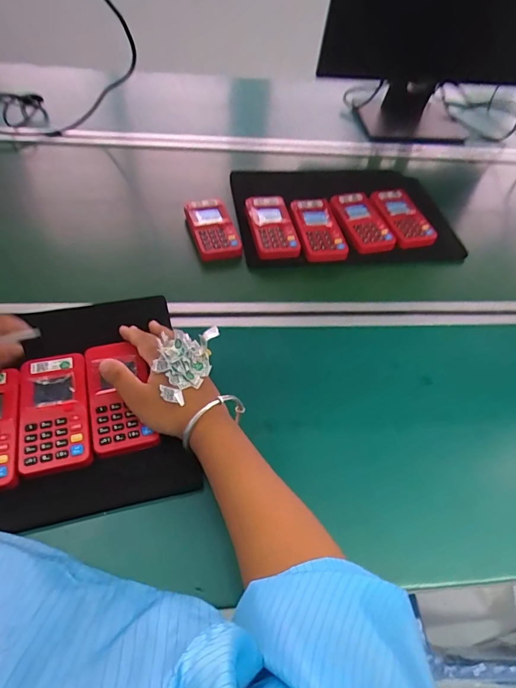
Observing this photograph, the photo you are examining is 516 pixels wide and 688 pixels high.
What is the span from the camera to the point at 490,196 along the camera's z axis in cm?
101.9

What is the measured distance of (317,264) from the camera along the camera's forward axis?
0.607m

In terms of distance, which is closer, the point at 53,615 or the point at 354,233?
the point at 53,615

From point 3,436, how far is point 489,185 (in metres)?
1.096

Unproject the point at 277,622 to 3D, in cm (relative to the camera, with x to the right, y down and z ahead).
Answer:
(1.1, 16.0, 24.3)

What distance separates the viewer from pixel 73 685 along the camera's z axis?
173 millimetres

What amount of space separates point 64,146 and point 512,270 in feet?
3.759

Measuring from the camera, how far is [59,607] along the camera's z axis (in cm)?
21.0

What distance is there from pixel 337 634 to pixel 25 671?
15.7 cm

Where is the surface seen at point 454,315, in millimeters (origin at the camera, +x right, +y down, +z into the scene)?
(262, -38, 564)

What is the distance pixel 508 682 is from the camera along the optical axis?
0.459 meters

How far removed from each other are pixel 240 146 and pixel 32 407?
0.613 m

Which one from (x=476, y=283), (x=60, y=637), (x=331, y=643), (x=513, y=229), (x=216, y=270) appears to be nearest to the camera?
(x=60, y=637)

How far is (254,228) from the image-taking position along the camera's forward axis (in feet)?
1.965

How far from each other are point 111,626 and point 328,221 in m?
0.558

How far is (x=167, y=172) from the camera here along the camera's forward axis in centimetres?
78.9

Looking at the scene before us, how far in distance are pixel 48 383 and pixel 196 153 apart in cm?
56.3

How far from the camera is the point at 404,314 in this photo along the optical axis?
22.18 inches

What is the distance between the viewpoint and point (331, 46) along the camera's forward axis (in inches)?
30.36

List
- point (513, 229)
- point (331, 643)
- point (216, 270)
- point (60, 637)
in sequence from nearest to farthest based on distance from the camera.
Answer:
point (60, 637), point (331, 643), point (216, 270), point (513, 229)

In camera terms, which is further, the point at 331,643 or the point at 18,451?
the point at 18,451

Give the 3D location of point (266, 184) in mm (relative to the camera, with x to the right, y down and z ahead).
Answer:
(15, -293, 774)

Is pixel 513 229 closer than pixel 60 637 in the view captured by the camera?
No
